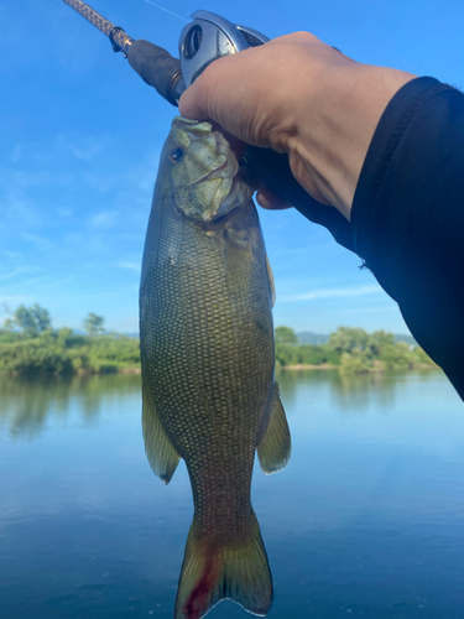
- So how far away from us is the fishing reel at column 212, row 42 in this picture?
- 0.333 meters
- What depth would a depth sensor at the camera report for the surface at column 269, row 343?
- 0.375 meters
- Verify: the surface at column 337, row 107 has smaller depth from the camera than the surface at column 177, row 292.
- yes
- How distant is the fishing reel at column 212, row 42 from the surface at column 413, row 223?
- 0.208 meters
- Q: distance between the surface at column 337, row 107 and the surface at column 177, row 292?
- 0.181 meters
